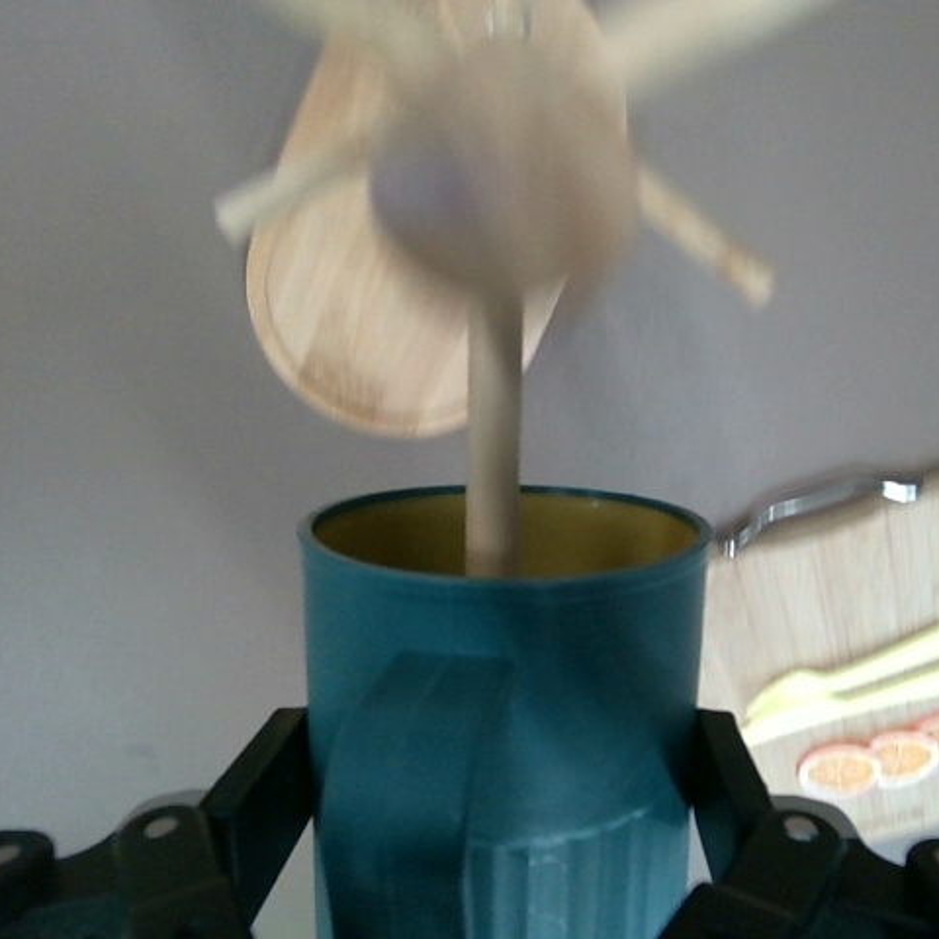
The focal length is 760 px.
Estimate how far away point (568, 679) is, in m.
0.112
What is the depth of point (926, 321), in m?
0.386
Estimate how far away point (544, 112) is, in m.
0.142
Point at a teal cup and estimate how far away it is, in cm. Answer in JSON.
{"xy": [507, 726], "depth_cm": 11.0}
